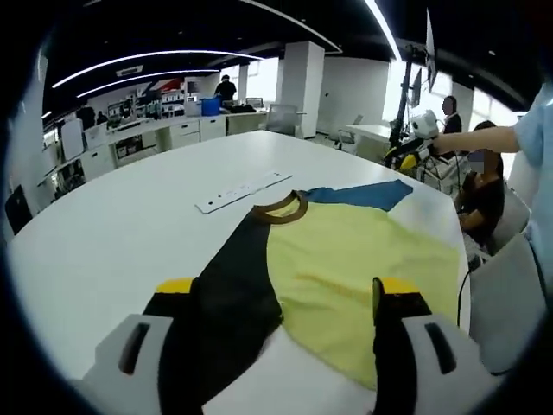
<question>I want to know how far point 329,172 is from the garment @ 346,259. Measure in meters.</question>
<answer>0.380 meters</answer>
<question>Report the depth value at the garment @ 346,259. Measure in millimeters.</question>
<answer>277 millimeters</answer>
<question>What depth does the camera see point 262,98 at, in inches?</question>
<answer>161.4 inches</answer>
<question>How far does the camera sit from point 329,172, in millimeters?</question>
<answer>599 millimeters</answer>
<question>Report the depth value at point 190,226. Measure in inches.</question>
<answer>12.6 inches</answer>
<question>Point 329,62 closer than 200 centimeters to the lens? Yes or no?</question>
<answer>no</answer>
